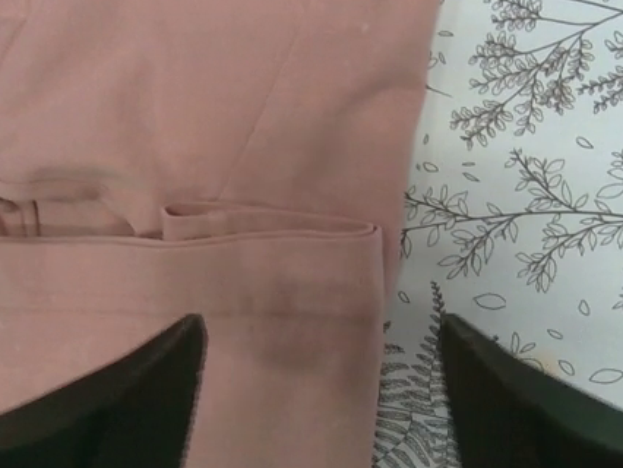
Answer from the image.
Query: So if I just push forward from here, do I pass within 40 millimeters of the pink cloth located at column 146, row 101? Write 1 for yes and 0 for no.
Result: 0
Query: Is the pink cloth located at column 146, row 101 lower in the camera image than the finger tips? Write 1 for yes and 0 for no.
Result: 0.
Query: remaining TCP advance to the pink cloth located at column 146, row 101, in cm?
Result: 11 centimeters.
